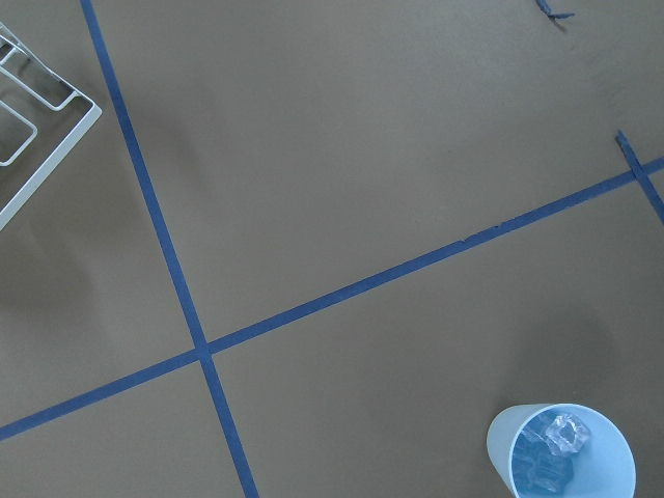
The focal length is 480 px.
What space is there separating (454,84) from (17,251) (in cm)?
41.2

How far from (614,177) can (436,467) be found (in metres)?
0.285

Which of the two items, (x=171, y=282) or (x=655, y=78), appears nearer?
(x=171, y=282)

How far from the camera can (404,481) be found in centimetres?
36.9

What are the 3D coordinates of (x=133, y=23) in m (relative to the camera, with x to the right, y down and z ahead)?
(-0.190, -0.218, 0.458)

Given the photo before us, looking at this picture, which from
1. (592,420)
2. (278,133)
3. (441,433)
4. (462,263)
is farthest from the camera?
(278,133)

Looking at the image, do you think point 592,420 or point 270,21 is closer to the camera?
point 592,420

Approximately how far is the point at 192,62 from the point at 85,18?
0.118 meters

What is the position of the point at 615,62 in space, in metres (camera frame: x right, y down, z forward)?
(0.258, -0.172, 0.437)

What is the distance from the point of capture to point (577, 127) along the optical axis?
16.75 inches

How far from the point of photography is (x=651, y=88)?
16.98 inches

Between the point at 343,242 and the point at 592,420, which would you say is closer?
the point at 592,420

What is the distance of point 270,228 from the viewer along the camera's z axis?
0.413 m

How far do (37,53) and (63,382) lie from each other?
1.005 feet

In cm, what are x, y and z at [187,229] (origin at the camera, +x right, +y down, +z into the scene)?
(-12.5, -1.9, 41.5)

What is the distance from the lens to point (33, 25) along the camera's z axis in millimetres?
460

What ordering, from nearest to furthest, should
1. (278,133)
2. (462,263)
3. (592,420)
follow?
(592,420) → (462,263) → (278,133)

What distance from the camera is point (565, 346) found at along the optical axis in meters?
0.387

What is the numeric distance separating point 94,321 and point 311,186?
0.701 ft

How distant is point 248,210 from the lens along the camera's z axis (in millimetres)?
417

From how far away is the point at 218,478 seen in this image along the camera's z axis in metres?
0.373

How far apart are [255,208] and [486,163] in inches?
8.03

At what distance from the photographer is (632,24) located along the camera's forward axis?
44.5cm
